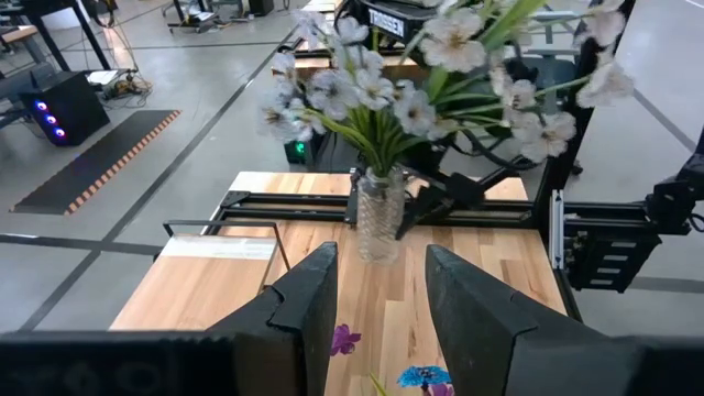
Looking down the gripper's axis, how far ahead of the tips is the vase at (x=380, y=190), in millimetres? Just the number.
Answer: 275
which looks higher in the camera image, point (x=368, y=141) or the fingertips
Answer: point (x=368, y=141)
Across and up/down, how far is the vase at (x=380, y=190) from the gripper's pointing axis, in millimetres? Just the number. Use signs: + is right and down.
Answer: 17, 68
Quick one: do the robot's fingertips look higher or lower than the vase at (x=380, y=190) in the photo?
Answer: lower
